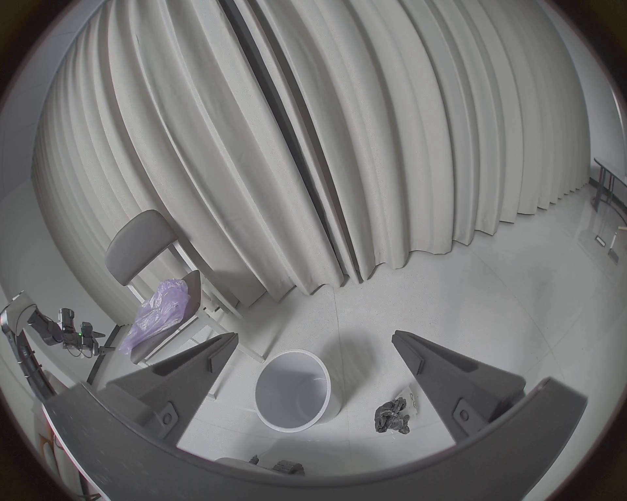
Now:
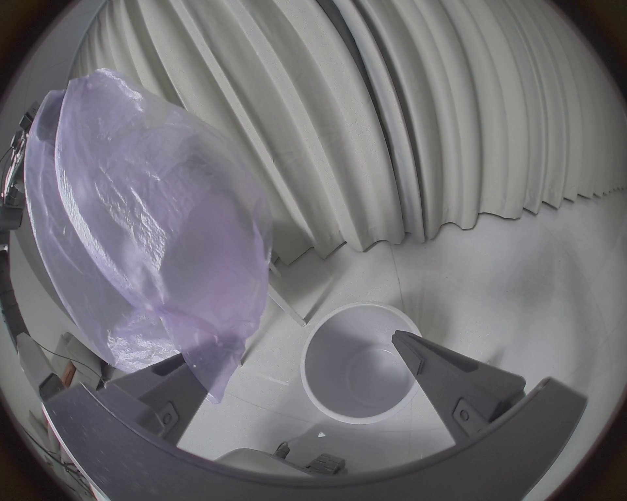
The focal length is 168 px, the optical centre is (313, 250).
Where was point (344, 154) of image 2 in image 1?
[283, 220]
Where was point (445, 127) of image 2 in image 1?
[369, 188]
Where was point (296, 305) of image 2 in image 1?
[255, 345]
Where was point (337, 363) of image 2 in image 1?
[286, 392]
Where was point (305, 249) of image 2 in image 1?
[261, 293]
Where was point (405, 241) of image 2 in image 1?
[345, 283]
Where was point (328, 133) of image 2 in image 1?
[267, 205]
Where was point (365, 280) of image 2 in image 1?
[311, 320]
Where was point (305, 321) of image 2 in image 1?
[263, 358]
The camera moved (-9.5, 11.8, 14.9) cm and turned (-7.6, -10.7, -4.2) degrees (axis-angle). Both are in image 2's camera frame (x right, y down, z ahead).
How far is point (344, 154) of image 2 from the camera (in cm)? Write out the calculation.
Same point in image 1: (283, 220)
Lens distortion: too large to triangulate
Depth by eye ~ 55.4 cm
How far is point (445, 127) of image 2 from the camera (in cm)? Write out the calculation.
Same point in image 1: (369, 188)
Lens distortion: too large to triangulate
Depth by eye ~ 41.2 cm
